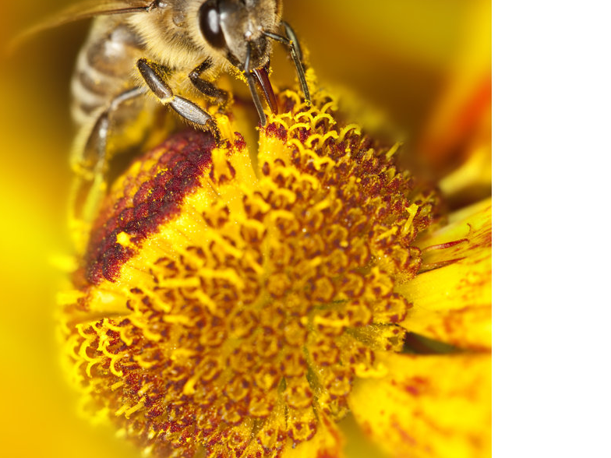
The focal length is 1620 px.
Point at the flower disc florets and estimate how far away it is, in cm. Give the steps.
Pixel: (244, 290)
Edge pixels: (119, 425), (372, 142)
Size in pixels = sqrt((372 - 119)^2 + (425 - 142)^2) = 380 px
Actual size ≈ 1.6 cm
Distance from the camera = focal length * actual size / size in pixels = 1620 * 1.6 / 380 = 6.8 cm
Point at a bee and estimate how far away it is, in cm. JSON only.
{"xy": [172, 46], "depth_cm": 6.8}
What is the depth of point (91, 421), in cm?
7.3
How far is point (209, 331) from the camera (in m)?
0.066
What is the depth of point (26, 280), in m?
0.074
